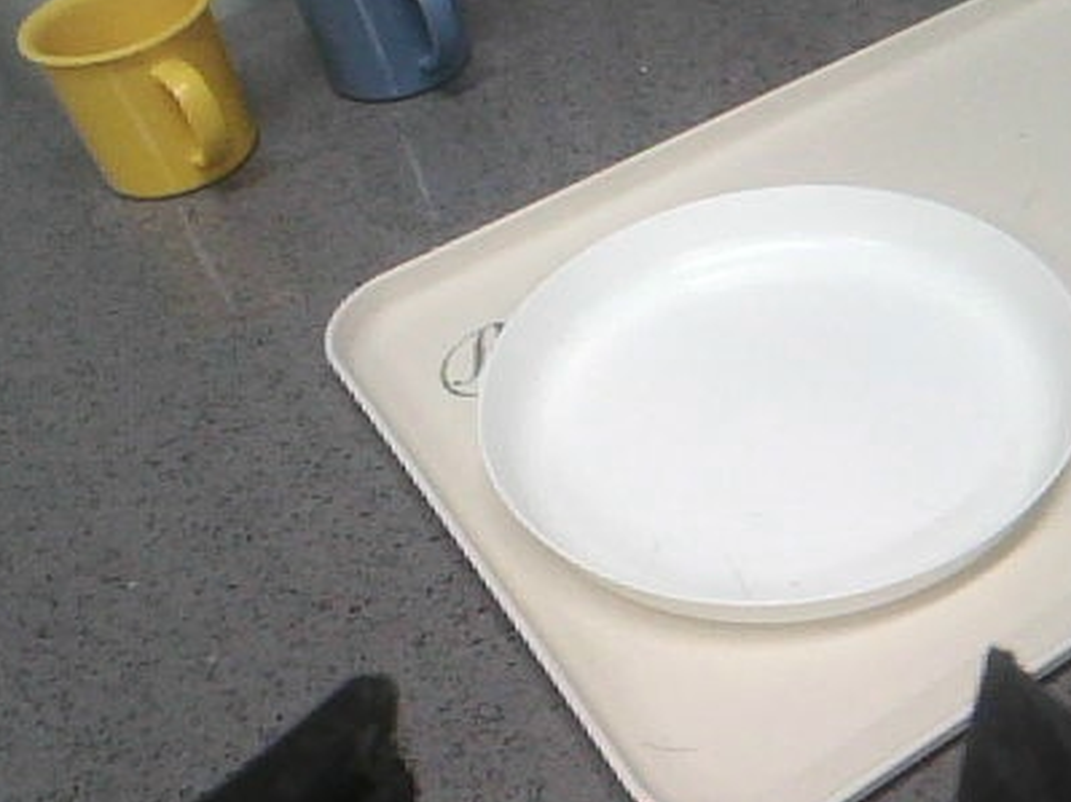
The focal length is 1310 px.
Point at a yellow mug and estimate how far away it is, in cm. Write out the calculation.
Position in the image: (127, 46)
Edge pixels: (68, 109), (226, 56)
Size in the image = sqrt((226 - 68)^2 + (109 - 56)^2) = 167 px
True size ≈ 6.4 cm
Depth = focal length * true size / size in the image = 1310 * 6.4 / 167 = 50.2 cm
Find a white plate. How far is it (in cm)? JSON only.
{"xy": [779, 403], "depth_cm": 40.8}
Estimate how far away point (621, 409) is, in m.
0.416
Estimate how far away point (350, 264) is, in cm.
49.8
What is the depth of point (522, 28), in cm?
61.4
